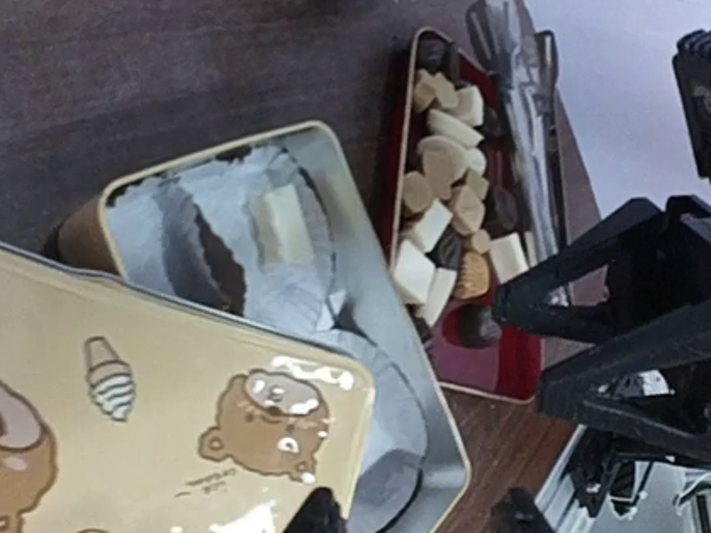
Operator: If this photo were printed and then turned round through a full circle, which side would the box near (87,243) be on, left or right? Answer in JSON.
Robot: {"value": "left"}
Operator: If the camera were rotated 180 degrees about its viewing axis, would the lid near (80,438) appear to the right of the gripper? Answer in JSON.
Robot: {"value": "yes"}
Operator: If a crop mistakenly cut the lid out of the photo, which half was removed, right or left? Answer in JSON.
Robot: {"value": "left"}
